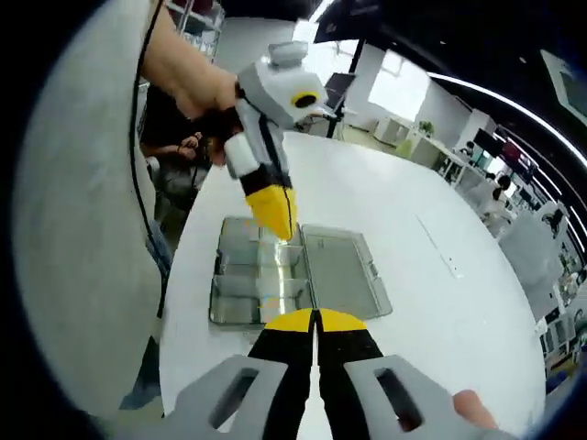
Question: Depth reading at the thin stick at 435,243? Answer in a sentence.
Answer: The thin stick at 435,243 sits about 46.4 cm away.

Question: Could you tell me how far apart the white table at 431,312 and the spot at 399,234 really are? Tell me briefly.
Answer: roughly 20.8 cm

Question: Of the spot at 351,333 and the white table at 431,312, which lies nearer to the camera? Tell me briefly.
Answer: Looks like the spot at 351,333.

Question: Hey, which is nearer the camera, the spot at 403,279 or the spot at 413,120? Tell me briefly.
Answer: The spot at 403,279.

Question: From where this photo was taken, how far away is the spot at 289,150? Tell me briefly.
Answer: About 60.7 cm.

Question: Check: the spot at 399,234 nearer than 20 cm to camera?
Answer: Nope.

